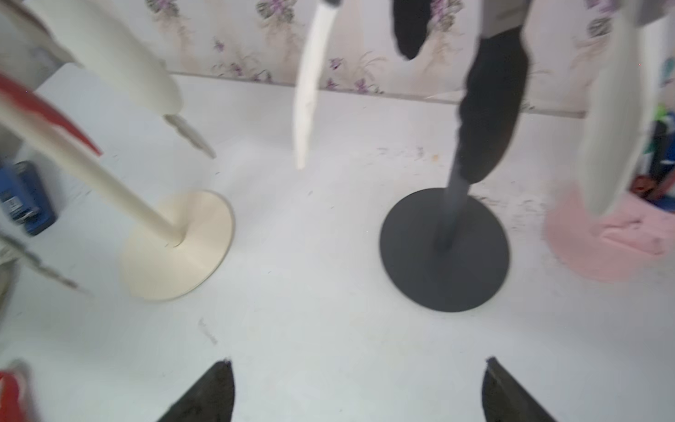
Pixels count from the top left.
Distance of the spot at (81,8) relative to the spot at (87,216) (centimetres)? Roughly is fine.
About 34 cm
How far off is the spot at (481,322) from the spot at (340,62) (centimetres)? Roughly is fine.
About 41 cm
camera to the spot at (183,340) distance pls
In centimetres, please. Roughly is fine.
About 33 cm
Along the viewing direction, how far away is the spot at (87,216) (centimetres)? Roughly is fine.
About 44 cm
